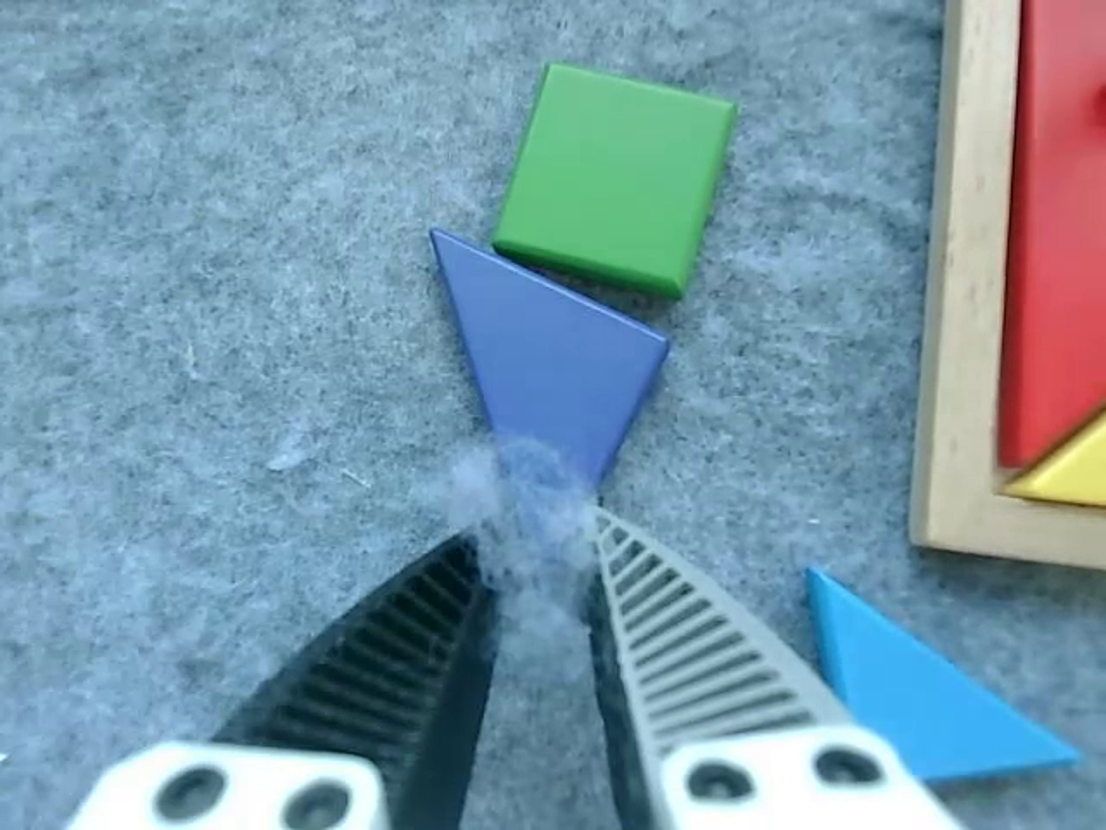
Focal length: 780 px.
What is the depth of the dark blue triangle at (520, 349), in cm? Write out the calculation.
Physical size ~ 2.6 cm
Endpoints: (486, 419), (554, 283)
Apparent size = sqrt((554 - 486)**2 + (419 - 283)**2) = 152 px
Depth = focal length * physical size / apparent size = 780 * 2.6 / 152 = 13.3 cm
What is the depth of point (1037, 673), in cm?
12.5
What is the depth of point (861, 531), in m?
0.13
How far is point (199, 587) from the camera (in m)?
0.14
